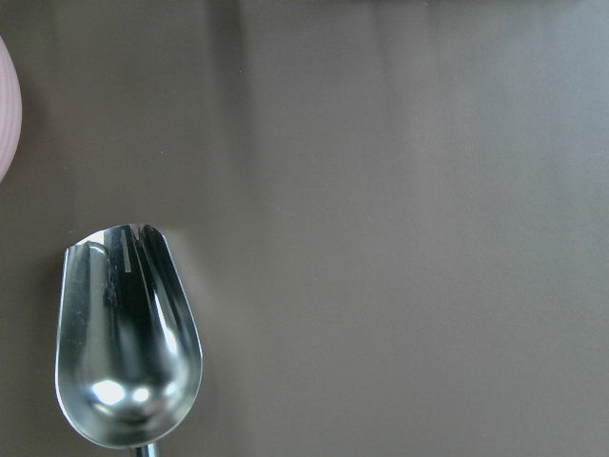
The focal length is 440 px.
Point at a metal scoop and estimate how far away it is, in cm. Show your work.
Pixel: (129, 339)
Opposite edges: (56, 340), (199, 340)
Size in pixels = 199 - 56 = 143 px
True size ≈ 9.5 cm
Distance = focal length × true size / size in pixels = 440 × 9.5 / 143 = 29.2 cm
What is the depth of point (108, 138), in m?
0.325
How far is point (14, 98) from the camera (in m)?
0.261
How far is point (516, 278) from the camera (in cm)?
33.9
